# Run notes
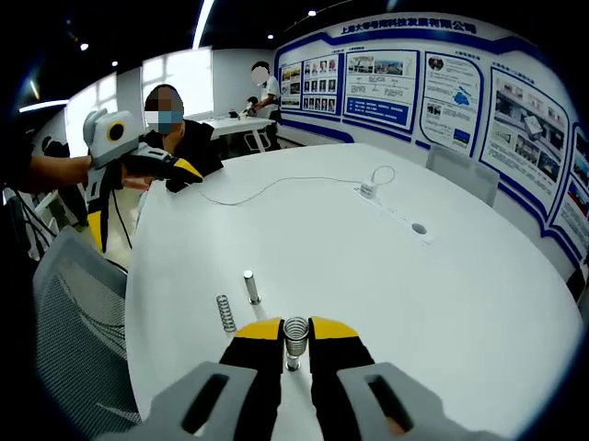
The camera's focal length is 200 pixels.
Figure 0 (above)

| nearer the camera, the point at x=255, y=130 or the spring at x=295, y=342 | spring at x=295, y=342 |
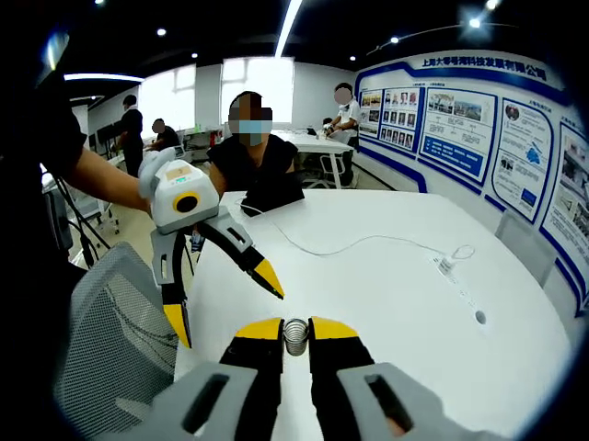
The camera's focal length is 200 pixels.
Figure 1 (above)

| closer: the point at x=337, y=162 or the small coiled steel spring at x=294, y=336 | small coiled steel spring at x=294, y=336 |
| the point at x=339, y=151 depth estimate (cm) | 204 |
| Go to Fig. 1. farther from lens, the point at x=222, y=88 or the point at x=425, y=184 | point at x=222, y=88 |
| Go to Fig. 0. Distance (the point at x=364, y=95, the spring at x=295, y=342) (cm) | 280 |
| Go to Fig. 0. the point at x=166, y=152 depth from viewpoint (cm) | 22 |
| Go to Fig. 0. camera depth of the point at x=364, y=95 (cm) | 202 |
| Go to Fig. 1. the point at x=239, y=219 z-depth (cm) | 56 |
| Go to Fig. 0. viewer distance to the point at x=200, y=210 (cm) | 43 |
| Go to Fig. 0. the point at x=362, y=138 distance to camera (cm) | 242 |
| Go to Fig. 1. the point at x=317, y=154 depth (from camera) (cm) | 230 |
